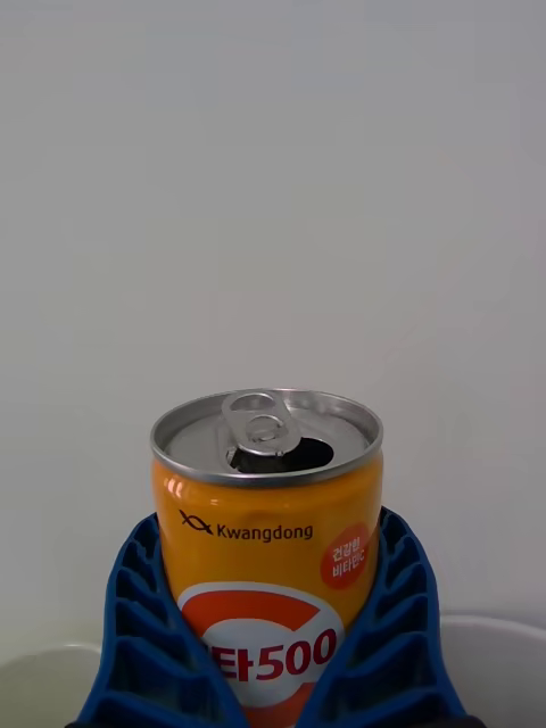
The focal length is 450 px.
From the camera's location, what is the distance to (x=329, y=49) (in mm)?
228

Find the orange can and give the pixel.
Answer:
[267,536]

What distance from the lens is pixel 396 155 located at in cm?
22.8

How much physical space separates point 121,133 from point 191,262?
8.6cm

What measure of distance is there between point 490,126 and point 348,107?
0.232 feet

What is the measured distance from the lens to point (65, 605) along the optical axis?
13.12 inches

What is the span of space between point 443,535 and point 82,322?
251 millimetres

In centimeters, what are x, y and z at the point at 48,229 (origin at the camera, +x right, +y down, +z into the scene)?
(-14.1, -8.6, 27.9)

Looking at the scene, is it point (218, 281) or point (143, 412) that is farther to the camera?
point (143, 412)

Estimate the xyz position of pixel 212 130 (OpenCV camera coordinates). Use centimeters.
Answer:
(-3.3, -13.1, 24.7)

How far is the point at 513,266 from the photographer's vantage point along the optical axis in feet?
0.725

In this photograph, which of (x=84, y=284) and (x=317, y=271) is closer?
(x=317, y=271)

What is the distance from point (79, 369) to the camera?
28.9 centimetres

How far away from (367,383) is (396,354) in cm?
2.2

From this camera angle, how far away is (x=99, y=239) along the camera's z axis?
273 mm

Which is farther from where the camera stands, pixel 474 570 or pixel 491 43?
pixel 474 570

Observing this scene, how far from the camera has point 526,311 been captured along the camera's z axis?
220 millimetres

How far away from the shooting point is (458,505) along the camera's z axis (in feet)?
0.790
